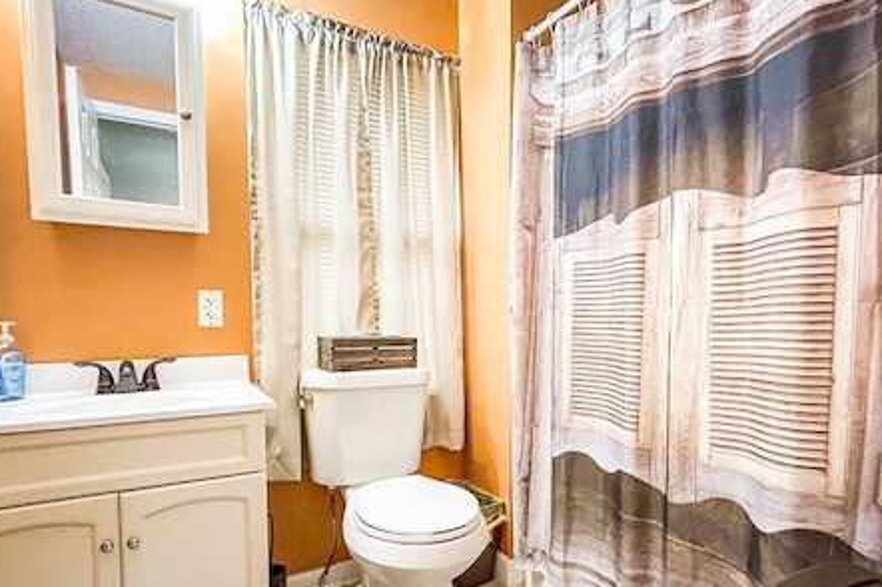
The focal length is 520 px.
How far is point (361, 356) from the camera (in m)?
1.738
